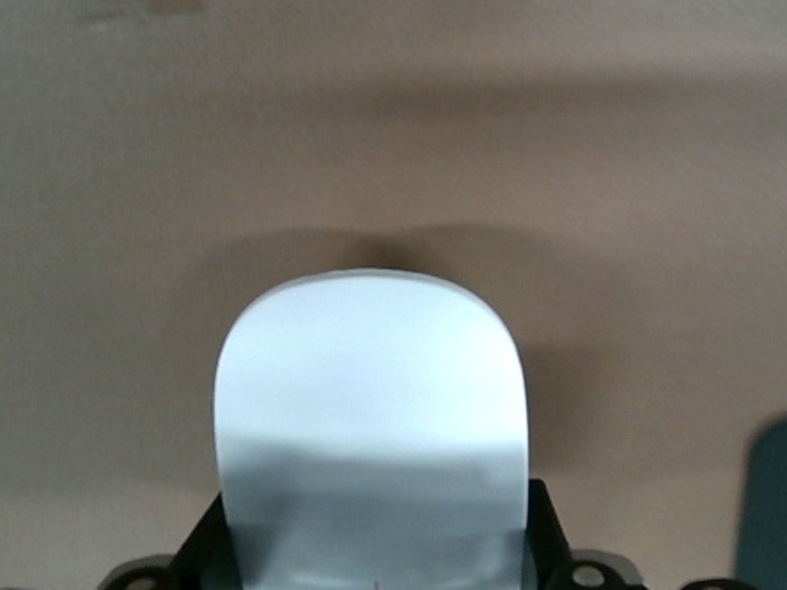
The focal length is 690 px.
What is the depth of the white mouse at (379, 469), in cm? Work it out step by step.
Actual size ~ 5.8 cm
Endpoints: (220, 469), (527, 469)
Size in pixels = 527 - 220 = 307 px
Distance = focal length * actual size / size in pixels = 690 * 5.8 / 307 = 13.0 cm
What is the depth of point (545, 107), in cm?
13.5
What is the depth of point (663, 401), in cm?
16.8
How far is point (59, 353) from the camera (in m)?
0.161
